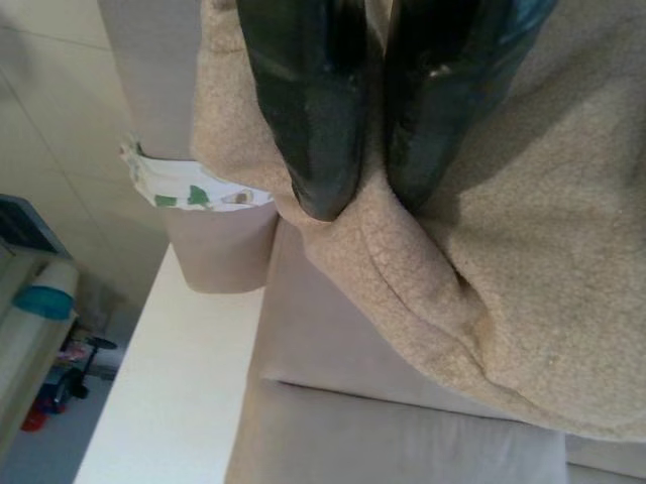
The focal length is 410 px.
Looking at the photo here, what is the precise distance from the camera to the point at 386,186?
0.081 m

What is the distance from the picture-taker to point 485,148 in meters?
0.089

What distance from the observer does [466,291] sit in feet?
0.290

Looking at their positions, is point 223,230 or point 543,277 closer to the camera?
point 543,277

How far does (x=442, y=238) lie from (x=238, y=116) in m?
0.052

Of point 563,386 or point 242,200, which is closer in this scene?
point 563,386

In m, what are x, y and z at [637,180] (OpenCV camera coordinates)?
(0.065, -0.012, 0.083)

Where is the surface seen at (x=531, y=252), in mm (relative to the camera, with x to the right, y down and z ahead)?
(46, 3, 88)

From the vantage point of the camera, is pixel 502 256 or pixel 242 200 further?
pixel 242 200

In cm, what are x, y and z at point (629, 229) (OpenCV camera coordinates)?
(6.3, -0.2, 8.2)

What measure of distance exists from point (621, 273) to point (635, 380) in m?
0.021

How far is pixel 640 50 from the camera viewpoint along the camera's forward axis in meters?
0.081

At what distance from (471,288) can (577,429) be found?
43mm

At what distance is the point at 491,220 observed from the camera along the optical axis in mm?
92

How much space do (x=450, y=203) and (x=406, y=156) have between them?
0.027m

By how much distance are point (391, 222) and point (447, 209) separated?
2.1 cm

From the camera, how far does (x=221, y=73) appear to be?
0.084m

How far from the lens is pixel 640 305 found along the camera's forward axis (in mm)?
79

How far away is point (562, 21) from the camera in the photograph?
81 millimetres

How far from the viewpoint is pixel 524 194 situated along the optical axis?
8.9 cm

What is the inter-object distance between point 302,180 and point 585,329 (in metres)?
0.066
